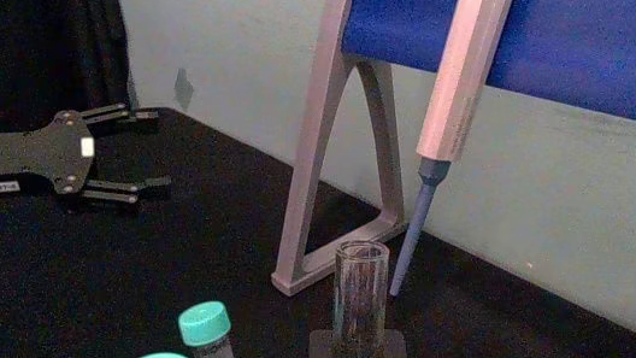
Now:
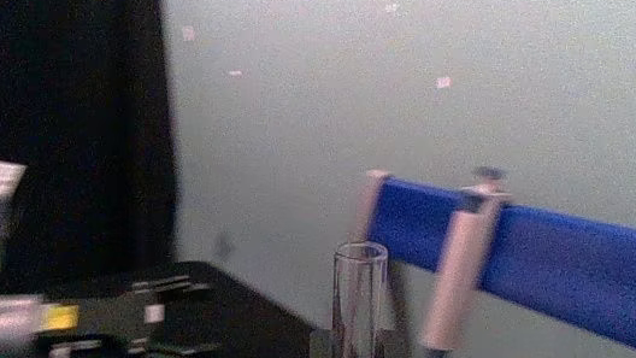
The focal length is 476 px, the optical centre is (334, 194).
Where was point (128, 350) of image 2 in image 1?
[57, 189]
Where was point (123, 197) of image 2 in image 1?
[61, 36]
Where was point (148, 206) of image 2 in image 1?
[93, 46]
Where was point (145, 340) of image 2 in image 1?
[76, 177]
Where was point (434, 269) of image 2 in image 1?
[429, 67]
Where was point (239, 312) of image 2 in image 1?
[205, 155]
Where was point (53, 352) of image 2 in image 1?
out of view
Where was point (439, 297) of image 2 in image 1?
[437, 93]
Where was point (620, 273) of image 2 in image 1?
out of view
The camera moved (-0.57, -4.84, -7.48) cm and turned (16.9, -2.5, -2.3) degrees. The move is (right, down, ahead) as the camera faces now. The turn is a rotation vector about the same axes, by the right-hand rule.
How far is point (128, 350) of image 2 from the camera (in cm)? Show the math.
Match in image 1: (57, 189)
Lens distortion: small
Corrected for the turn = (57, 189) rotated by (-16.9, 2.5, 2.3) degrees = (72, 320)
Parallax in x = 72 − 128 = -56 px
Pixels from centre = 72 − 334 = -262 px
Depth = (focal length × move right − pixels from centre × move ahead) ÷ parallax = (476 × (-0.57) − (-262) × (-7.48)) ÷ (-56) = (-271.32 − 1959.76) ÷ (-56) = -2231.08 ÷ (-56) = 39.8 cm
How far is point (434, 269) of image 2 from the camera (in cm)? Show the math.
Match in image 1: (429, 67)
Lens distortion: small
Corrected for the turn = (429, 67) rotated by (-16.9, 2.5, 2.3) degrees = (450, 214)
Parallax in y = 214 − 269 = -55 px
Pixels from centre = 214 − 194 = 20 px
Depth = (focal length × move down − pixels from centre × move ahead) ÷ parallax = (476 × (-4.84) − 20 × (-7.48)) ÷ (-55) = (-2303.84 − (-149.6)) ÷ (-55) = -2154.24 ÷ (-55) = 39.2 cm
